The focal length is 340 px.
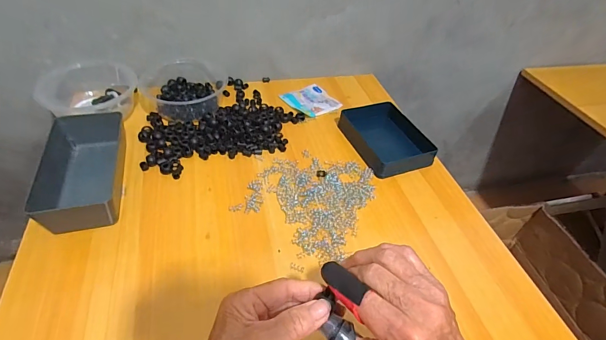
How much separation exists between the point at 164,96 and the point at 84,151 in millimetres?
166

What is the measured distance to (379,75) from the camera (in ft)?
2.540

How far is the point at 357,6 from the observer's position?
0.656 m

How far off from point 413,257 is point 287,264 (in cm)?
17.8

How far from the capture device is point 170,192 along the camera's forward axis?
48.2 centimetres

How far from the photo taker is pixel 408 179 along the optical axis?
53.5 centimetres

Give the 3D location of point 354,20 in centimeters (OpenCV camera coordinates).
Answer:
(10.3, -29.8, 67.7)

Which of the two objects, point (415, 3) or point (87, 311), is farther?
point (415, 3)

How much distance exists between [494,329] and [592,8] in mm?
845

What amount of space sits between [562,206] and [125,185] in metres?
1.177

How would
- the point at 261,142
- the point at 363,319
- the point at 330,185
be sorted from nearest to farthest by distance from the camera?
the point at 363,319 < the point at 330,185 < the point at 261,142

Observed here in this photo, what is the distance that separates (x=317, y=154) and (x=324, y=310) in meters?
0.326

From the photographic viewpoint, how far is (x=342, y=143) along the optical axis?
1.930ft

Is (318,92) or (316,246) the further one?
(318,92)

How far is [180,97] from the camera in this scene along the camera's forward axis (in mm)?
624

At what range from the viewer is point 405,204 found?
498 millimetres

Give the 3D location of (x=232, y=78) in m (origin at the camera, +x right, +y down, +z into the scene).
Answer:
(-0.143, -0.185, 0.686)

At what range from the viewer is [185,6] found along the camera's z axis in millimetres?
580

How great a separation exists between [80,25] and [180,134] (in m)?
0.251

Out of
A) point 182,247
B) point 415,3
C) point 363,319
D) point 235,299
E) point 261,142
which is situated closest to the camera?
point 363,319

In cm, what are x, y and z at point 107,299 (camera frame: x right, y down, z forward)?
(-21.0, 13.9, 36.5)

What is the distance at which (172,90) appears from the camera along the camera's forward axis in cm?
63.0

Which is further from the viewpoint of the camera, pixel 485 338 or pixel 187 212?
pixel 187 212
